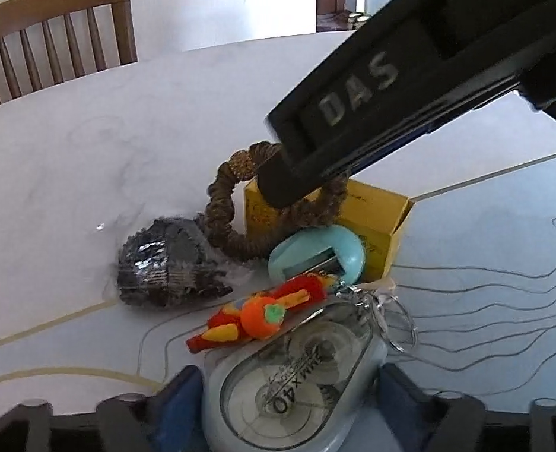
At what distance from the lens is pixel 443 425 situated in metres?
0.084

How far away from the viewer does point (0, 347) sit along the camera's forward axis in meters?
0.174

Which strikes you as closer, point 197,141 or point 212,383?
point 212,383

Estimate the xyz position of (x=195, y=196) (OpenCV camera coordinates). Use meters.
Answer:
(-0.046, -0.017, 0.247)

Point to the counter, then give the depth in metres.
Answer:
(17, 182), 0.270 metres

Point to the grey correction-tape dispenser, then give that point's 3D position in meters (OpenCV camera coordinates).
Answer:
(291, 405), at (0.004, 0.060, 0.141)

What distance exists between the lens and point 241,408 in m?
0.141

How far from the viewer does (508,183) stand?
0.836ft

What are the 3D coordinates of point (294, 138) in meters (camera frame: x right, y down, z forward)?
(0.004, -0.021, 0.104)

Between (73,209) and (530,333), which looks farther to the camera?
(73,209)

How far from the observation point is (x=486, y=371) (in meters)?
0.161

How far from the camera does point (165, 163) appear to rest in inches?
10.79

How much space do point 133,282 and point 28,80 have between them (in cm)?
94.2

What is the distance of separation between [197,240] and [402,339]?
95 mm

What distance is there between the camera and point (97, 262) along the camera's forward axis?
212 mm

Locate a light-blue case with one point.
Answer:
(316, 253)

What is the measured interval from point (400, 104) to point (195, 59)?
0.364 metres

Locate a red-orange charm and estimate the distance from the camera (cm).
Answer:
[260, 318], 15.1 cm

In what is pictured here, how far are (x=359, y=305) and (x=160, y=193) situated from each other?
139 millimetres

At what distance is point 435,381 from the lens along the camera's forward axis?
0.524ft

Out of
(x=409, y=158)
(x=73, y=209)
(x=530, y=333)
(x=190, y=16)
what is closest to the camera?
(x=530, y=333)
